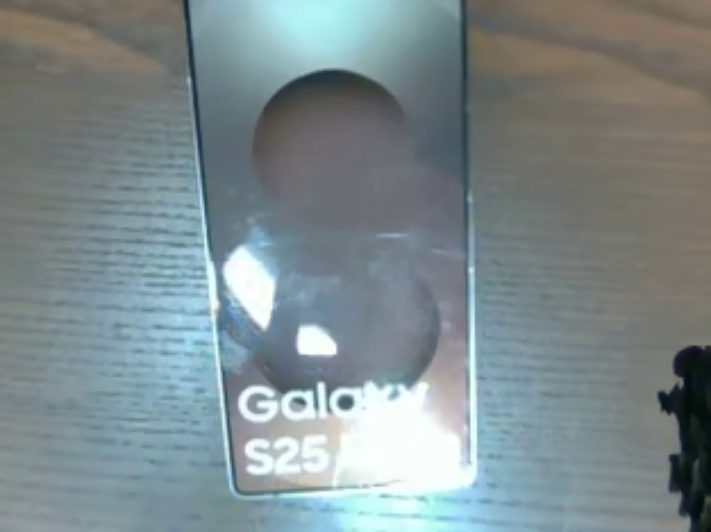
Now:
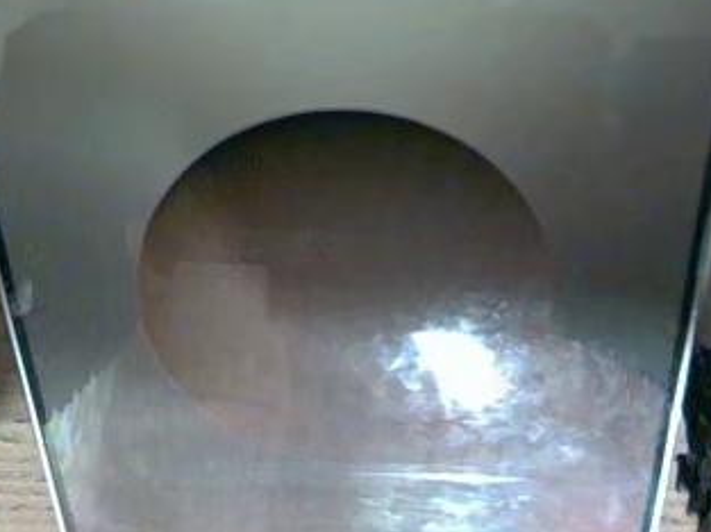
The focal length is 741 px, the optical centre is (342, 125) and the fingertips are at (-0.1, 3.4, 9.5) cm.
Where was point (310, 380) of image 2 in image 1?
[322, 190]
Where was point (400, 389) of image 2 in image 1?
[360, 194]
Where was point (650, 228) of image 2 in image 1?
[444, 111]
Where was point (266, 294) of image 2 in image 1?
[303, 148]
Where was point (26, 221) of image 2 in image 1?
[211, 120]
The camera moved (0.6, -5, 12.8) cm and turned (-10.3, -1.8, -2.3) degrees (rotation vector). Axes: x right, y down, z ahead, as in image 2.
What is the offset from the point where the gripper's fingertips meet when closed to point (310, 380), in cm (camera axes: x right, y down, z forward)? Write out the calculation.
Same point in image 1: (322, 190)
Lens distortion: small
Without the rotation = (322, 190) rotated by (10.3, 1.8, 2.3) degrees = (345, 56)
Shift in y = 56 - 380 = -324 px
Pixels from centre = 56 - 125 = -69 px
Depth = (focal length · move down - pixels from centre · move ahead) / shift = (741 · (-5) - (-69) · 12.8) / (-324) = (-3705 - (-883.2)) / (-324) = -2821.8 / (-324) = 8.7 cm
Right of the camera = (x - centre x) · depth / focal length = (310 - 342) · 8.7 / 741 = -0.4 cm
Down from the camera = (y - centre y) · depth / focal length = (380 - 125) · 8.7 / 741 = 3.0 cm
Offset = (right, down, depth) - fingertips = (-0.4, 3.0, 8.7) - (-0.1, 3.4, 9.5) = (-0.3, -0.4, -0.8) cm
Would closing now pinch that exact spot? yes
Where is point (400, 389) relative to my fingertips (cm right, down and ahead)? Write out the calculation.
Same point in image 1: (360, 194)
Lens distortion: small
Without the rotation = (360, 194) rotated by (10.3, 1.8, 2.3) degrees = (383, 62)
Shift in y = 62 - 389 = -327 px
Pixels from centre = 62 - 125 = -63 px
Depth = (focal length · move down - pixels from centre · move ahead) / shift = (741 · (-5) - (-63) · 12.8) / (-327) = (-3705 - (-806.4)) / (-327) = -2898.6 / (-327) = 8.9 cm
Right of the camera = (x - centre x) · depth / focal length = (400 - 342) · 8.9 / 741 = 0.7 cm
Down from the camera = (y - centre y) · depth / focal length = (389 - 125) · 8.9 / 741 = 3.2 cm
Offset = (right, down, depth) - fingertips = (0.7, 3.2, 8.9) - (-0.1, 3.4, 9.5) = (0.8, -0.2, -0.6) cm
Would closing now pinch that exact spot? yes
